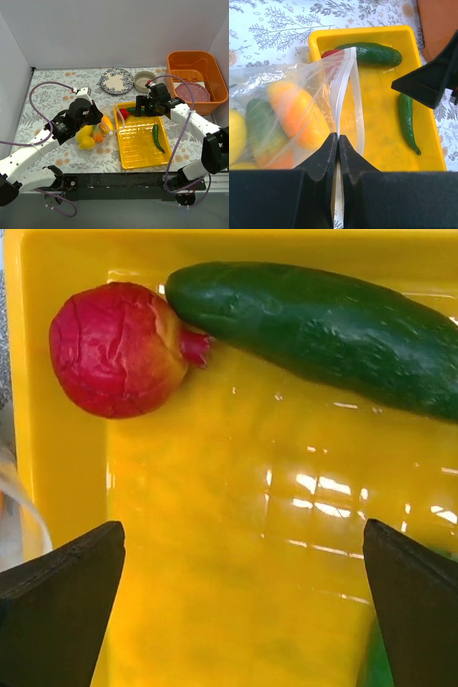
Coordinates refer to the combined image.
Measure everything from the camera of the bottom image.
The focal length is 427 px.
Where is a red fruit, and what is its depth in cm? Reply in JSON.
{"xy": [117, 347], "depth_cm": 18.6}
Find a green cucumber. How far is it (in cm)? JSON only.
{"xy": [344, 337], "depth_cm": 17.4}
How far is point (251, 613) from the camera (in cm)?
27.1
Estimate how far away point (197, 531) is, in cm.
26.9
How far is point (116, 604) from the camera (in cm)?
30.3
